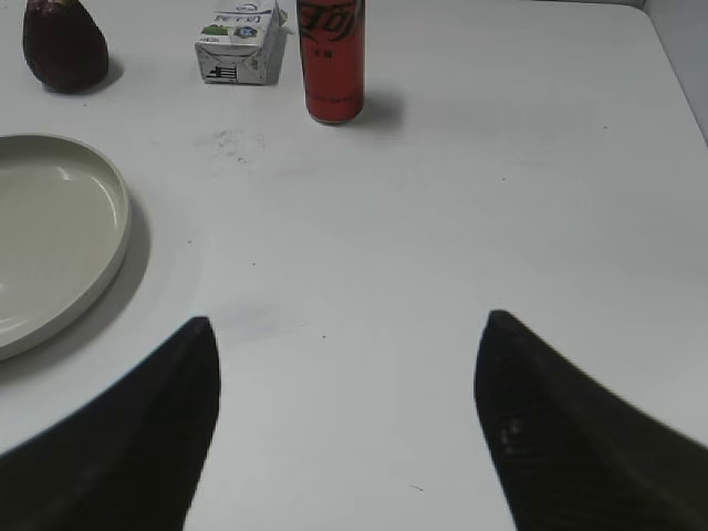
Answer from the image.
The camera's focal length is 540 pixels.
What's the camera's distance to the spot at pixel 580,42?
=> The spot at pixel 580,42 is at a depth of 0.590 meters.
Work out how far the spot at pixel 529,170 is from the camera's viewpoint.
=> The spot at pixel 529,170 appears at a camera distance of 0.473 meters.
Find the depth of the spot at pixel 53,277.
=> Measured from the camera, the spot at pixel 53,277 is 0.401 meters away.
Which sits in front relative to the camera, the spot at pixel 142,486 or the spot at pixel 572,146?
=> In the depth comparison of the spot at pixel 142,486 and the spot at pixel 572,146, the closer one is the spot at pixel 142,486.
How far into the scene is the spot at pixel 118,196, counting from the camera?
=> Seen from the camera, the spot at pixel 118,196 lies at a depth of 0.436 meters.
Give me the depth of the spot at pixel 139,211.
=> The distance between the lens and the spot at pixel 139,211 is 0.452 meters.
